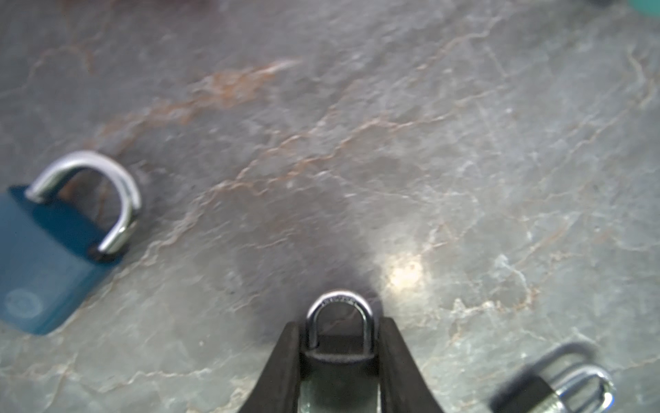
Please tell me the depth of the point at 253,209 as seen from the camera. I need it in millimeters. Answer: 89
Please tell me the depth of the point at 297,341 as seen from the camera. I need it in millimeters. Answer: 80
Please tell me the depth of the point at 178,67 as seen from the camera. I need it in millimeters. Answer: 80
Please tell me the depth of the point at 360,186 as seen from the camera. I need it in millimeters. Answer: 90
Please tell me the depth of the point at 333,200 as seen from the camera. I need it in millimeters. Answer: 90
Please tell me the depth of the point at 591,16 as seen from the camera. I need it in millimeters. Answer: 84
